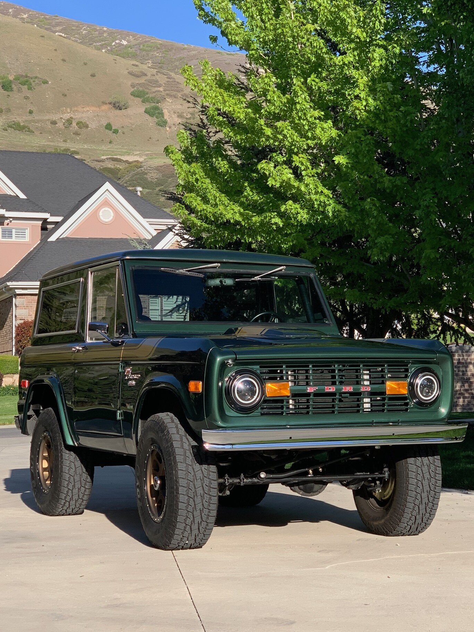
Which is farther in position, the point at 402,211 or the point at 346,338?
the point at 402,211

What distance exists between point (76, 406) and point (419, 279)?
27.5 ft

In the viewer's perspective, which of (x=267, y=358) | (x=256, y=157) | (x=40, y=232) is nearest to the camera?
(x=267, y=358)

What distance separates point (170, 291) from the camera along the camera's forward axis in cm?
792

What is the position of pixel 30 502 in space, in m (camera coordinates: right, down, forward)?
(-2.17, 1.96, 9.79)

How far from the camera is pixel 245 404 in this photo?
6.34 meters

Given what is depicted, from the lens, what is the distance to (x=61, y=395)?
865 centimetres

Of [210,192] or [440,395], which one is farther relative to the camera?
[210,192]

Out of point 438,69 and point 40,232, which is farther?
point 40,232

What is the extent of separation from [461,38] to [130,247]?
28.1m

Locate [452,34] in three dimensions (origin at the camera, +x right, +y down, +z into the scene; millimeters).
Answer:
(3422, -4467, 14888)

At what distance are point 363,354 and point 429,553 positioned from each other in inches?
61.5

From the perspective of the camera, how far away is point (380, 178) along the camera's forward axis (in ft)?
48.0

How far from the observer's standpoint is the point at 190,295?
799 centimetres

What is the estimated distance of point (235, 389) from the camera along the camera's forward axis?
6.33m

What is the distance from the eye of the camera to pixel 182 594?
18.4 ft

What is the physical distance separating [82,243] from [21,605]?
35644 mm

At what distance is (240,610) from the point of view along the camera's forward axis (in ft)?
17.1

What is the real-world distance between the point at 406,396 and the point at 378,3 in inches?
411

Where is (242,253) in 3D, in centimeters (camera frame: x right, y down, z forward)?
(5, -56, 841)

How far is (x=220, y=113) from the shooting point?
64.6 feet

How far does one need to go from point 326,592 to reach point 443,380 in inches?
83.1

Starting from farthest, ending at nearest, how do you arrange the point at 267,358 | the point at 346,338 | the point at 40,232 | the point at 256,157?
1. the point at 40,232
2. the point at 256,157
3. the point at 346,338
4. the point at 267,358
